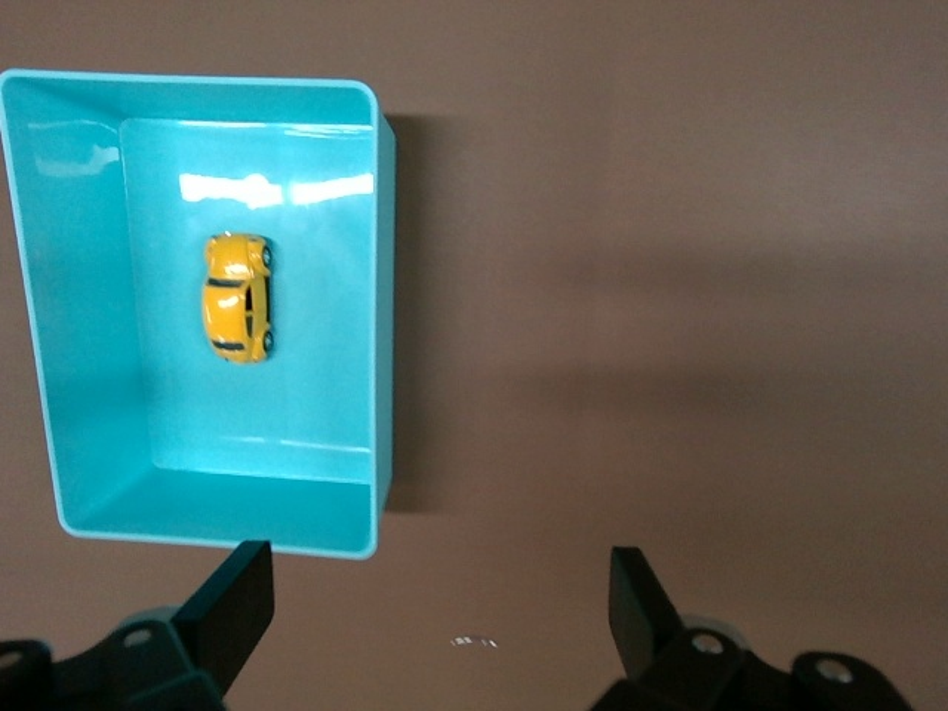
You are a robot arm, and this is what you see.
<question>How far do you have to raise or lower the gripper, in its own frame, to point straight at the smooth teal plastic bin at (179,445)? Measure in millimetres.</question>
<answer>43 millimetres down</answer>
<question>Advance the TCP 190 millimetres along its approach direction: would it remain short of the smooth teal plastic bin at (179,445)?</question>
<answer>yes</answer>
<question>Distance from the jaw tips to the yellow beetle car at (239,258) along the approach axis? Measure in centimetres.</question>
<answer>28.8 centimetres</answer>
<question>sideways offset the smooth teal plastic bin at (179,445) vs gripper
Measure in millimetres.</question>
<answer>259 millimetres to the left</answer>
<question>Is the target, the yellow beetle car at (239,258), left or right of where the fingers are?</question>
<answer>left</answer>
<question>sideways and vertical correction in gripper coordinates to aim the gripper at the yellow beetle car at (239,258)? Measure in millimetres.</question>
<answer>175 millimetres to the left and 117 millimetres up</answer>
